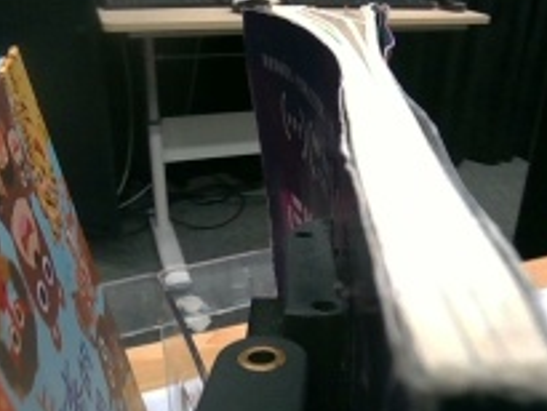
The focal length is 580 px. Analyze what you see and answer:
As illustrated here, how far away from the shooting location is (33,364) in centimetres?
17.7

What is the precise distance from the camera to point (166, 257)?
176.7 cm

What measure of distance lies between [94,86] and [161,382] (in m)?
1.218

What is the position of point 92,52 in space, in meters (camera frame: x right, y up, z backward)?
(-0.447, 0.377, -1.471)

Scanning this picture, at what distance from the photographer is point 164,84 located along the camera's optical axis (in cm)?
189.0

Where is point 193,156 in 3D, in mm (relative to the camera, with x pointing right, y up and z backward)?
(-256, 157, -1894)

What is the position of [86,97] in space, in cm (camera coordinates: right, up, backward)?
(-48.3, 27.8, -153.8)

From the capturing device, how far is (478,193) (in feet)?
7.769

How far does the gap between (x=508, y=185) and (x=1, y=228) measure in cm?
251.3

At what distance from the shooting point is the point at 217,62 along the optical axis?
6.268 feet

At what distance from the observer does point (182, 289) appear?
358 millimetres

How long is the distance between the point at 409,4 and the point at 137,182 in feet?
3.451

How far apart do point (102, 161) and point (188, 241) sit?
423 millimetres

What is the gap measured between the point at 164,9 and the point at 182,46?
36.4cm

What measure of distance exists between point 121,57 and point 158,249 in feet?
2.002

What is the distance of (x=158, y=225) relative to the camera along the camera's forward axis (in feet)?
6.209

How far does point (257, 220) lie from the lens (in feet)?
6.719

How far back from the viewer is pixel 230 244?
189.5 cm
